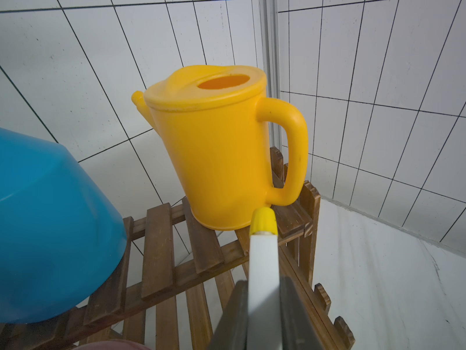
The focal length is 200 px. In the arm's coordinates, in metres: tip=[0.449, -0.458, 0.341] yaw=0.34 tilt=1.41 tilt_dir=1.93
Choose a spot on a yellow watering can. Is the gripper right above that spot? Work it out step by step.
Yellow watering can: at (208, 110)
Spot straight below the gripper: (255, 286)
Gap right in the image ≈ -0.022 m
Gap up in the image ≈ 0.068 m
Image right, in the arm's axes = (cos(yaw), sin(yaw)) = (cos(0.34), sin(0.34)) = (0.943, 0.333)
Image up, in the arm's axes = (-sin(yaw), cos(yaw)) = (-0.333, 0.943)
Move = gap right · image right + gap up · image up = -0.022 · (0.943, 0.333) + 0.068 · (-0.333, 0.943) = (-0.043, 0.057) m
Target = tip + move = (0.449, -0.458) + (-0.043, 0.057) = (0.406, -0.401) m
Distance to move = √((-0.043)² + 0.057²) = 0.071 m
Lined up (within 0.02 m)? 0.071 ≥ 0.02, so no
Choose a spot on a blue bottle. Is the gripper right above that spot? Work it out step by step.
Blue bottle: at (47, 236)
Spot straight below the gripper: (255, 286)
Gap right in the image ≈ -0.120 m
Gap up in the image ≈ 0.026 m
Image right, in the arm's axes = (cos(yaw), sin(yaw)) = (cos(0.34), sin(0.34)) = (0.943, 0.333)
Image up, in the arm's axes = (-sin(yaw), cos(yaw)) = (-0.333, 0.943)
Move = gap right · image right + gap up · image up = -0.120 · (0.943, 0.333) + 0.026 · (-0.333, 0.943) = (-0.122, -0.015) m
Target = tip + move = (0.449, -0.458) + (-0.122, -0.015) = (0.327, -0.473) m
Distance to move = √((-0.122)² + (-0.015)²) = 0.123 m
Lined up (within 0.02 m)? 0.123 ≥ 0.02, so no
